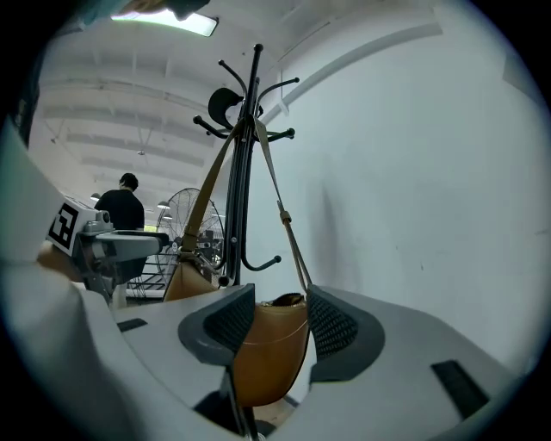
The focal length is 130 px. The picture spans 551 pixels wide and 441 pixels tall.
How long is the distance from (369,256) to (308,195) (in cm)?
36.2

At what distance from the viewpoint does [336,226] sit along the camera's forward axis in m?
0.470

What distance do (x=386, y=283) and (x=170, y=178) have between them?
17.715ft

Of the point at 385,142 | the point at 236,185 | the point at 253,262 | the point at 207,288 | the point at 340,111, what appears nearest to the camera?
the point at 207,288

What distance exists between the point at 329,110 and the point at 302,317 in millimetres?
864

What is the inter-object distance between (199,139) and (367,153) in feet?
12.822

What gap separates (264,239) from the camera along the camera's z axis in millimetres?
807

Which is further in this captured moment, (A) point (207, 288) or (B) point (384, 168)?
(B) point (384, 168)

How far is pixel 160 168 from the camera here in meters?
3.142

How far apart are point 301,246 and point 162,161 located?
15.961 ft

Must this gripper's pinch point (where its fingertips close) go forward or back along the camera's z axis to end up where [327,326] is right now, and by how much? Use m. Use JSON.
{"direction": "back", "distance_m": 0.034}

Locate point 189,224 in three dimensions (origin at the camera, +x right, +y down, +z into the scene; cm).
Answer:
(-15.3, 0.8, 20.3)

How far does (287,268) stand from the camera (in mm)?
622

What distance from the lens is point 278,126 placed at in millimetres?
899

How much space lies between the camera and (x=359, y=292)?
1.172 feet

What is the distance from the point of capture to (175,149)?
112.90 inches

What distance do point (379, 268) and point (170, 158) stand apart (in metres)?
4.988

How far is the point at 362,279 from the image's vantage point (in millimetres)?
360

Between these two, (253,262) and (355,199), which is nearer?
(355,199)

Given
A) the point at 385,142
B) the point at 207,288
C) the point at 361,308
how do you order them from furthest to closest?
the point at 385,142
the point at 207,288
the point at 361,308

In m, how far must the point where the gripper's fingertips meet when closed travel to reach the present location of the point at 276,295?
0.646

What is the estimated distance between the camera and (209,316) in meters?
0.054

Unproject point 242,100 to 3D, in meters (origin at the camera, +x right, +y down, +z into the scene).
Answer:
(-0.119, -0.414, 0.348)

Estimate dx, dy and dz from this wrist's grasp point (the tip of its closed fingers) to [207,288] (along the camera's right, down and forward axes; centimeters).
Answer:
(-10.8, 6.1, 8.1)

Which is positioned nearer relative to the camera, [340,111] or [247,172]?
[247,172]

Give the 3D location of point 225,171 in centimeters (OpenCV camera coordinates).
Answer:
(-83.3, -78.7, 197.8)

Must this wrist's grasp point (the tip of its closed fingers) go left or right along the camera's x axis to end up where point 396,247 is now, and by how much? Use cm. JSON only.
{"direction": "right", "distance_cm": 36.4}
